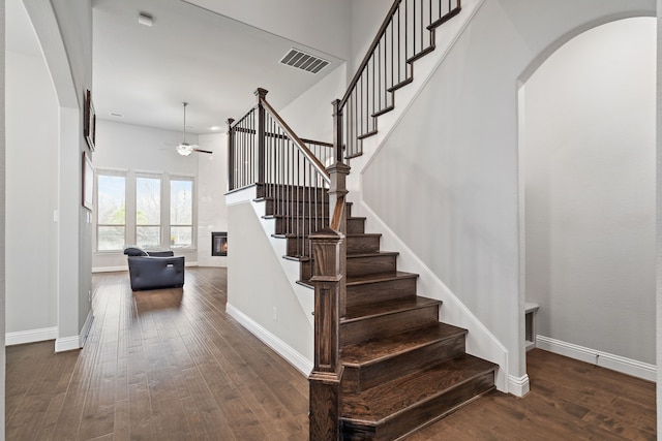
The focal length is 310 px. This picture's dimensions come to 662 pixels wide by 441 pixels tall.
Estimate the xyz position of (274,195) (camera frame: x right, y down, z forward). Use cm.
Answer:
(-62, -27, 346)

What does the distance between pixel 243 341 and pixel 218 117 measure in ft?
20.8

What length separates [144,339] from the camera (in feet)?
10.8

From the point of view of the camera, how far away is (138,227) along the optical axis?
8.59 m

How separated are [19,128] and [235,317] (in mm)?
3131

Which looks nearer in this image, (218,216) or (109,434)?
(109,434)

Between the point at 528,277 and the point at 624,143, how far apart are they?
141 cm

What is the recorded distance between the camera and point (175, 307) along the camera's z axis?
15.1 ft

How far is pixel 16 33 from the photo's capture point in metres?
3.07

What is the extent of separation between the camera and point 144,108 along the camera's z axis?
7371 mm

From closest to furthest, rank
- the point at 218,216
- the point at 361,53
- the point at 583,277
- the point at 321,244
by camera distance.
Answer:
the point at 321,244, the point at 583,277, the point at 361,53, the point at 218,216

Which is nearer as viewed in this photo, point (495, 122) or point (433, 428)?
point (433, 428)

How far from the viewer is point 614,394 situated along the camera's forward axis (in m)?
2.24

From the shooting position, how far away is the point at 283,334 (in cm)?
291

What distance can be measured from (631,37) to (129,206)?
9.95m

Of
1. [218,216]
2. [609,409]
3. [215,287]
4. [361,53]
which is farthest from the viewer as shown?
[218,216]

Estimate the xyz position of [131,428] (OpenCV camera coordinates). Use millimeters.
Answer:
(-1180, 1232, 1856)

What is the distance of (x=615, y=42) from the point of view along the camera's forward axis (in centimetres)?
261

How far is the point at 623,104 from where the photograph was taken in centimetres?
257

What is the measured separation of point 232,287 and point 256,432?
2.53m

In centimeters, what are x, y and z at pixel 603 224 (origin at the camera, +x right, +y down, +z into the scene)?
(233, 4, 268)

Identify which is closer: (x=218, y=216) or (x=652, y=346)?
(x=652, y=346)

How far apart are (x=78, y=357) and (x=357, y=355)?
2619 millimetres
